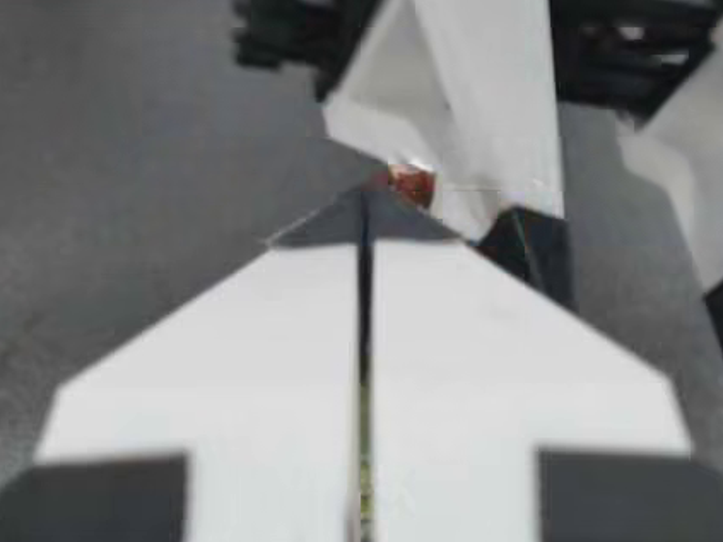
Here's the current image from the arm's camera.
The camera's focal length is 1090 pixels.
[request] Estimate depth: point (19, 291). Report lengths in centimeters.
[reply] 44.8 cm
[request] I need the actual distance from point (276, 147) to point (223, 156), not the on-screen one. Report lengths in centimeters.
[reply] 2.4 cm
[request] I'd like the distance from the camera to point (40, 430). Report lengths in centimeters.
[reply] 40.3 cm
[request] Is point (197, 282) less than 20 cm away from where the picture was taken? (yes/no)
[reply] no
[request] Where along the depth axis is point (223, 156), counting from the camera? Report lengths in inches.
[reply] 19.2 in
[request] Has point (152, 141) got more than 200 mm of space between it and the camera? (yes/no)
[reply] yes
